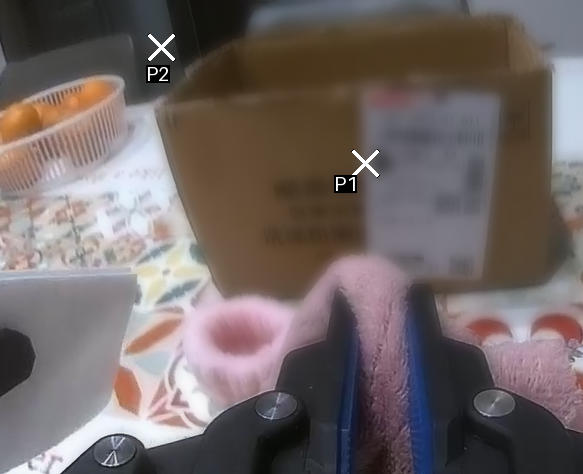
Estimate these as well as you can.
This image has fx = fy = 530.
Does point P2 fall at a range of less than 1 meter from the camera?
No

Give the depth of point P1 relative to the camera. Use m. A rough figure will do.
0.29

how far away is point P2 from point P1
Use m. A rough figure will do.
1.72

